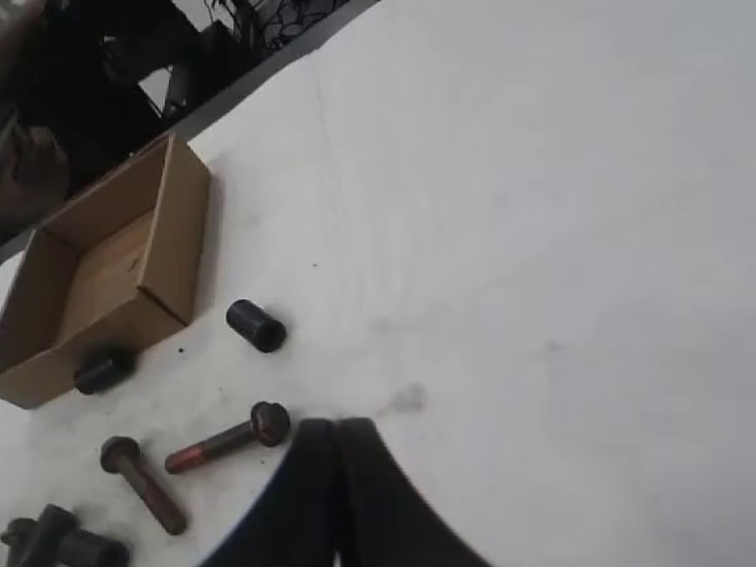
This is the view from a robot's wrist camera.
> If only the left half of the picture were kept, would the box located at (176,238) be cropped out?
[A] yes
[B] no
B
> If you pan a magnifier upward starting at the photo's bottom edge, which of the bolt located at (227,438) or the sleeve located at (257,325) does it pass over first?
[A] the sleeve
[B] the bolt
B
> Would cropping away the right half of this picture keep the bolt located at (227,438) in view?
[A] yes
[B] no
A
